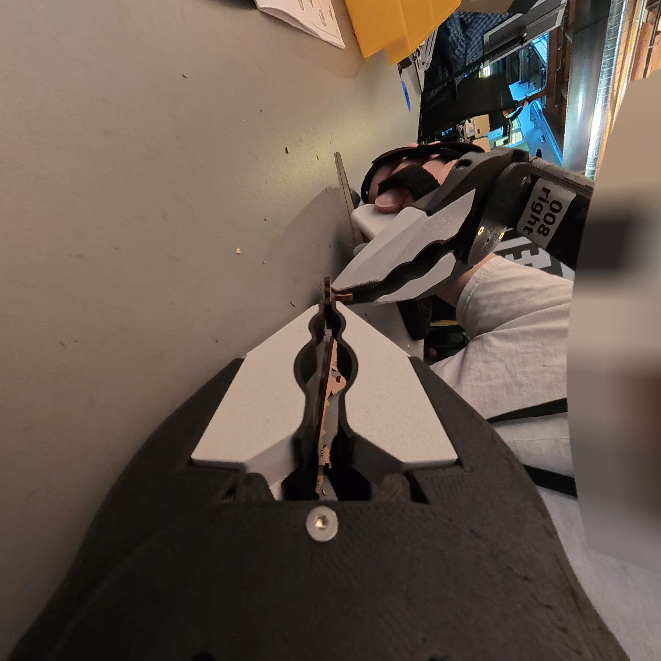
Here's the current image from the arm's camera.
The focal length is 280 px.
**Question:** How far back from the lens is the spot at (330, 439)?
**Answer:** 15.9 centimetres.

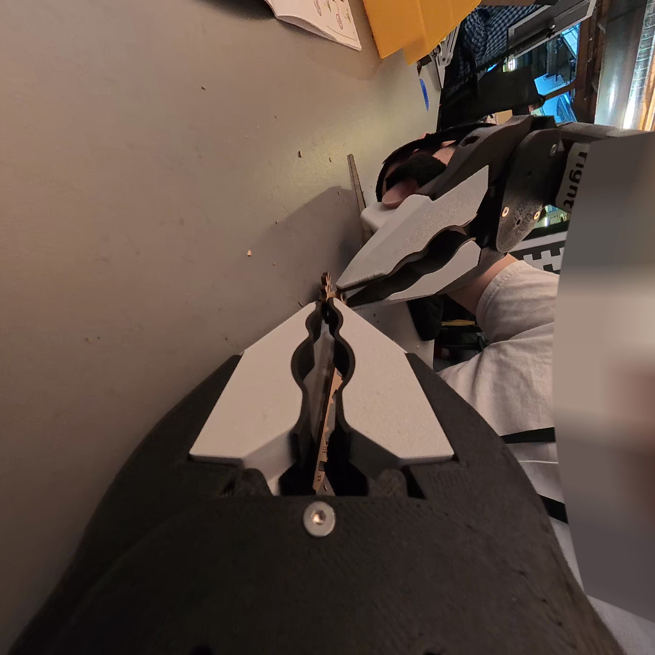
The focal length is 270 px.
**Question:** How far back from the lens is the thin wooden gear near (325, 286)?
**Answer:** 14.8 centimetres.

